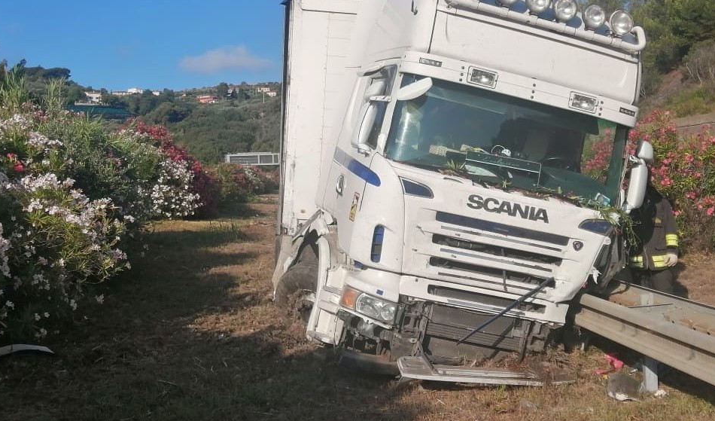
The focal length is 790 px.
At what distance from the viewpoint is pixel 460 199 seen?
598 cm

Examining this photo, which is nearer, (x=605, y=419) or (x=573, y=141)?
(x=605, y=419)

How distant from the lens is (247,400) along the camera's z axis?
222 inches

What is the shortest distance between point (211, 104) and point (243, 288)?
159 ft

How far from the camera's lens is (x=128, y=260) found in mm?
10974

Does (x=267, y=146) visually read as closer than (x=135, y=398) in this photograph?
No

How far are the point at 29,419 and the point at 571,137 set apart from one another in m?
4.75

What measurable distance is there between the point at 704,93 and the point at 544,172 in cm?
3420

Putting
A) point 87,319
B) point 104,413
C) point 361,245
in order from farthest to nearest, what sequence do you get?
point 87,319
point 361,245
point 104,413

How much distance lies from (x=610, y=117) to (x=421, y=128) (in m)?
1.69

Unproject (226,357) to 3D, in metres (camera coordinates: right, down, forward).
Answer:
(-1.13, 1.28, 6.83)

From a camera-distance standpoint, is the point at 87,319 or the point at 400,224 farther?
the point at 87,319

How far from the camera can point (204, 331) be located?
7775mm

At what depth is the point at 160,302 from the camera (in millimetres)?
9179

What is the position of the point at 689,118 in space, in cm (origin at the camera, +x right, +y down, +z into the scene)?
(1419, -392, 3329)

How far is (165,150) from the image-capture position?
65.3 feet

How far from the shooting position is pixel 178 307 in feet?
29.2

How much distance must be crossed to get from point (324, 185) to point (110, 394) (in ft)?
12.1

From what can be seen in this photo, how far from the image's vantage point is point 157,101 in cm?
5046

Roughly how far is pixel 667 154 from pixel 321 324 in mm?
6843

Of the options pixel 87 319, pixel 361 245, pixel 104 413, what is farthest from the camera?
pixel 87 319

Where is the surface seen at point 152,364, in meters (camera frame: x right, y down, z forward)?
(-1.68, 1.27, 6.49)

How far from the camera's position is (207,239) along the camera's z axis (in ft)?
52.4
